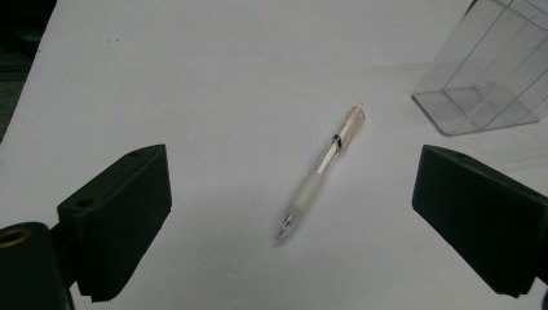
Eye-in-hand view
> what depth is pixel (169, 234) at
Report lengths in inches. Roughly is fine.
7 in
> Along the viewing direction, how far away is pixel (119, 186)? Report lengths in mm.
70 mm
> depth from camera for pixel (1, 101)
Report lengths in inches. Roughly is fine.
42 in
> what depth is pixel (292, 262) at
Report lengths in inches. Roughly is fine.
7 in
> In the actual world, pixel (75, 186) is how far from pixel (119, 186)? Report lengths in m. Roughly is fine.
0.14 m
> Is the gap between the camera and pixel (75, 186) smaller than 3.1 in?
no
